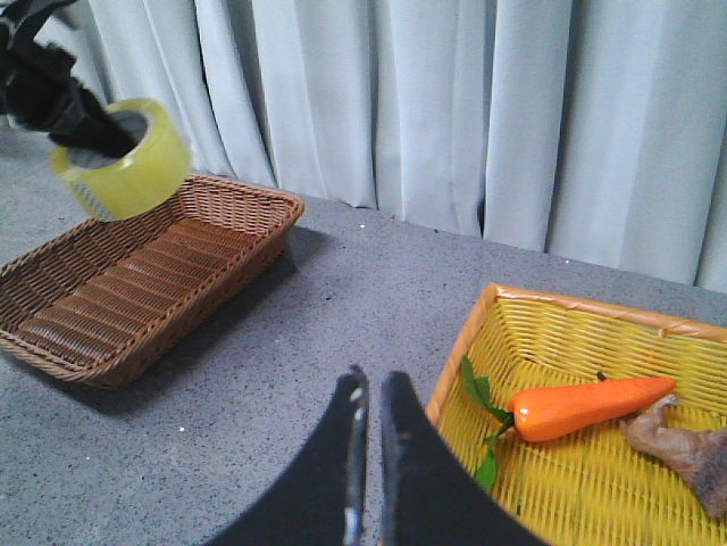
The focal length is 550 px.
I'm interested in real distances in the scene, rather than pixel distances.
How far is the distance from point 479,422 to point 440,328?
146 mm

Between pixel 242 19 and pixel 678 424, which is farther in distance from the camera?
pixel 242 19

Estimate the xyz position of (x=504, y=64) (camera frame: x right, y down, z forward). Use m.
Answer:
(0.140, -0.201, 0.573)

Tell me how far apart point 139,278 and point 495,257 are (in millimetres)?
436

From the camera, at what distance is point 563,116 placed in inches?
24.01

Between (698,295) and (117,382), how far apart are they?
59.8 centimetres

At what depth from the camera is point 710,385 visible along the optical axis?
1.519ft

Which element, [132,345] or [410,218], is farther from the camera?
[410,218]

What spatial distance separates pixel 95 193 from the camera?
46.4 centimetres

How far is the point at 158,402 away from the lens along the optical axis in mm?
530

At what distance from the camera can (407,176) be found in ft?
2.332

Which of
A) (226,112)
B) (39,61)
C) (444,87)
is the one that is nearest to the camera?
(39,61)

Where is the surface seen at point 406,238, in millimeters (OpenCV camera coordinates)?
(50, -30, 732)

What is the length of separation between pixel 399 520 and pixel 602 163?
608mm

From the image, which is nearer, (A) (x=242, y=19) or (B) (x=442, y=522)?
(B) (x=442, y=522)

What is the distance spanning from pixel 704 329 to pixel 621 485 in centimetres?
14.7

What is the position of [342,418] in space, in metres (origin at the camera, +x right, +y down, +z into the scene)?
(-0.004, 0.026, 0.091)

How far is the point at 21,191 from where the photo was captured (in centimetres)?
91.6

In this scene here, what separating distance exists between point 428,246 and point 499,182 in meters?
0.122

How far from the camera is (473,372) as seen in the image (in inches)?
18.13

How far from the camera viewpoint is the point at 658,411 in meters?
0.440

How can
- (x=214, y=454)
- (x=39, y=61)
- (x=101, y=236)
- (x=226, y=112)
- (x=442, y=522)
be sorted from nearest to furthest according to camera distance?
(x=442, y=522) → (x=39, y=61) → (x=214, y=454) → (x=101, y=236) → (x=226, y=112)

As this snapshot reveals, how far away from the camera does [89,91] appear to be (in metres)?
0.466
